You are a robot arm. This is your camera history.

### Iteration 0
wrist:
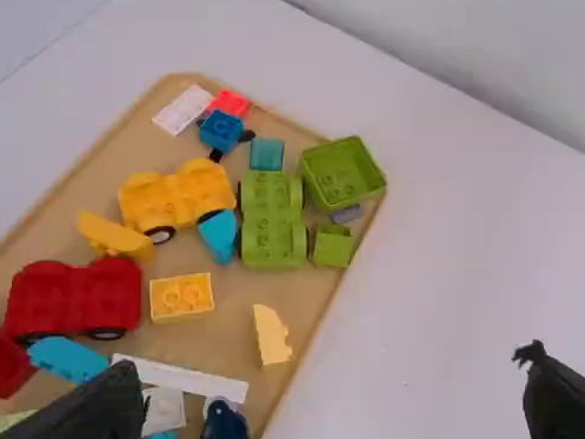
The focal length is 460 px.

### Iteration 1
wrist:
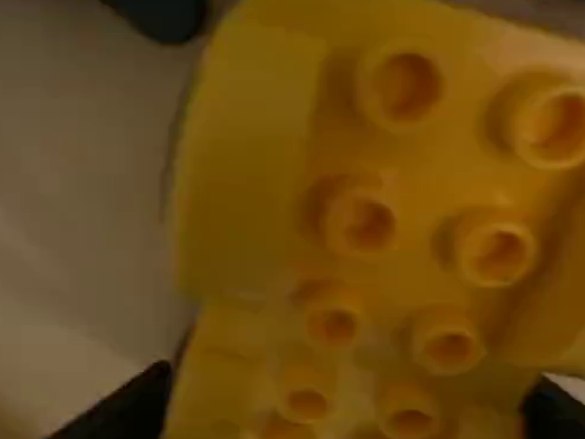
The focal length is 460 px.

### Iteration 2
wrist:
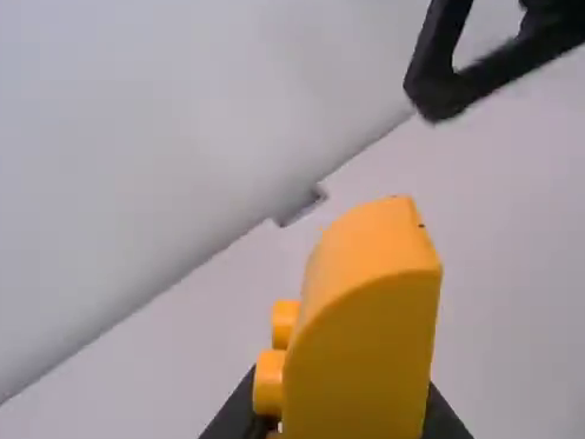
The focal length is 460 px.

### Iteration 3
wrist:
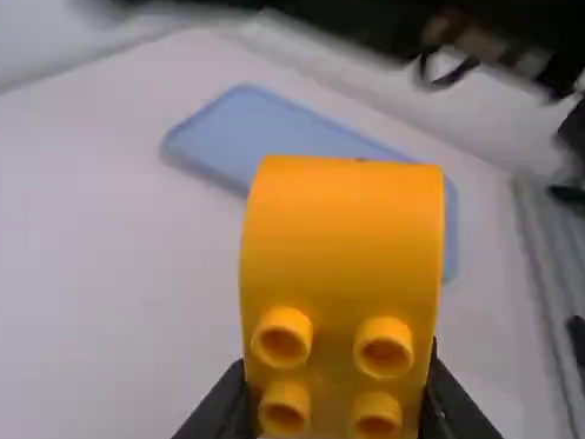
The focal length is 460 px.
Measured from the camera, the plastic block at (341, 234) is 7.4cm away.
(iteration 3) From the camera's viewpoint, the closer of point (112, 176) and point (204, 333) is point (204, 333).
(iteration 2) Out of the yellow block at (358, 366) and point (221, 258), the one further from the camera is point (221, 258).
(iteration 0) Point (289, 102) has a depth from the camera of 51.2cm.
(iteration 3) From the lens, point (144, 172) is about 51.6cm away.
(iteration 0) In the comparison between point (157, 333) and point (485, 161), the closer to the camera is point (157, 333).
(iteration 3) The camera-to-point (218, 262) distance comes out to 44.7cm.
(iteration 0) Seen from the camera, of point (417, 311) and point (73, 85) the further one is point (73, 85).
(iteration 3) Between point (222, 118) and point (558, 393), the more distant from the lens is point (222, 118).
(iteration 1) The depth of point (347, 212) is 5.6cm.
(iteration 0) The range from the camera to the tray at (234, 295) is 40.3cm.
